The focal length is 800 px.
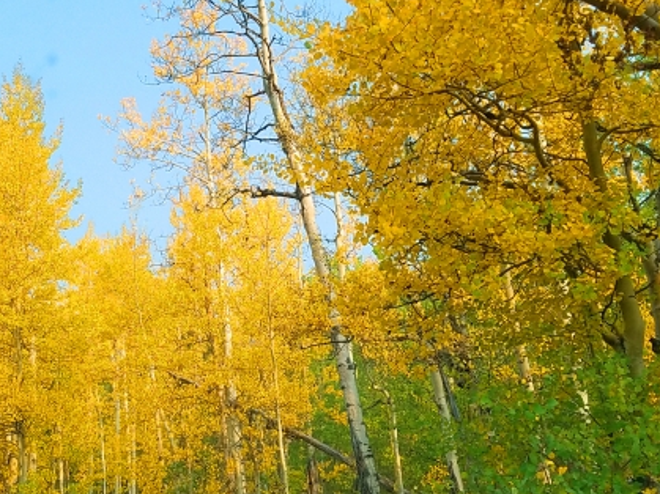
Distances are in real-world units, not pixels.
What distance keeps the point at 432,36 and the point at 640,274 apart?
10.0 ft

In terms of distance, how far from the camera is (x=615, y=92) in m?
6.67

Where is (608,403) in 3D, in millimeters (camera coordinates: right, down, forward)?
(1695, 968, 5020)

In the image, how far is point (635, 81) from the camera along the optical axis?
285 inches

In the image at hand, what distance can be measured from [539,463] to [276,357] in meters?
13.0

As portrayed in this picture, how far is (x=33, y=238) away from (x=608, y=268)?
13.2 meters

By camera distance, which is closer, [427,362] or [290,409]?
[427,362]

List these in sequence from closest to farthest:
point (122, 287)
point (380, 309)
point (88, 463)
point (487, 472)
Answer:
point (487, 472)
point (380, 309)
point (122, 287)
point (88, 463)

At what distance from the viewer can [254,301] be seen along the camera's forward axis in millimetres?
17534

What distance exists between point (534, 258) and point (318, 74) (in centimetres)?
250

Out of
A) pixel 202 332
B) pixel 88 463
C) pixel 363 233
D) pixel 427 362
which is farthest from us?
pixel 88 463

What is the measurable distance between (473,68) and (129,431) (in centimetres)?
2065

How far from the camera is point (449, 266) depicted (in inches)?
257

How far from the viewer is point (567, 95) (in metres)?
6.43

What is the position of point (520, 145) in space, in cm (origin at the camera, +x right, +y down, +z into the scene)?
(194, -103, 854)

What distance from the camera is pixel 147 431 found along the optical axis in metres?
24.9

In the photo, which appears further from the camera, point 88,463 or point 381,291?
point 88,463

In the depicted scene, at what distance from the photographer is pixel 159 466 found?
2057 centimetres

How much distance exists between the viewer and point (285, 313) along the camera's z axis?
1576cm

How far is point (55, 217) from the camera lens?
1709 cm

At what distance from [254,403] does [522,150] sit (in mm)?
10777

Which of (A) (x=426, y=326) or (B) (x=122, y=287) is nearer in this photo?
(A) (x=426, y=326)

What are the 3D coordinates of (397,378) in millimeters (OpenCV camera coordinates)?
(1558, 3088, 18699)
